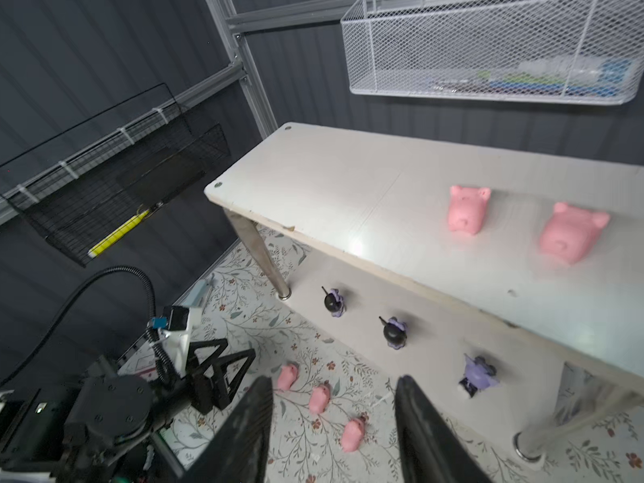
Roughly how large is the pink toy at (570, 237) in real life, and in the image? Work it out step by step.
True size ~ 3.8 cm
Opposite edges: (561, 259), (583, 209)
Apparent size = sqrt((583 - 561)**2 + (259 - 209)**2) = 55 px
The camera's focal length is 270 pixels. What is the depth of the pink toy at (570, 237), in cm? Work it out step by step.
Depth = focal length * true size / apparent size = 270 * 3.8 / 55 = 18.7 cm
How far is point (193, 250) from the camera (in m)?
0.82
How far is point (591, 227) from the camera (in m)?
0.19
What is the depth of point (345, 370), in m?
0.53
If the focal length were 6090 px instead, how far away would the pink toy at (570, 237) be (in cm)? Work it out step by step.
Depth = focal length * true size / apparent size = 6090 * 3.8 / 55 = 420.8 cm
